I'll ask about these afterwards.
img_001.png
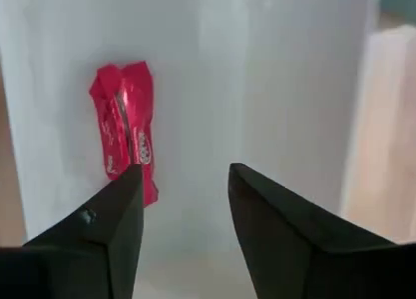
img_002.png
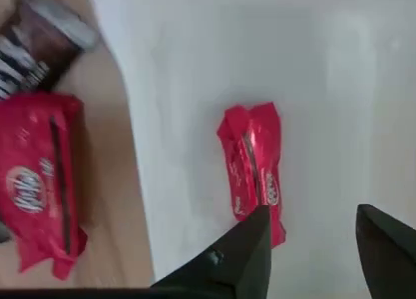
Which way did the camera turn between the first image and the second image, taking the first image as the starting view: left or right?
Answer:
left
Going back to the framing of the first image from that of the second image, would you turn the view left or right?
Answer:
right
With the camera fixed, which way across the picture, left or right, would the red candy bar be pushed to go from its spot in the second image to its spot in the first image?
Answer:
left
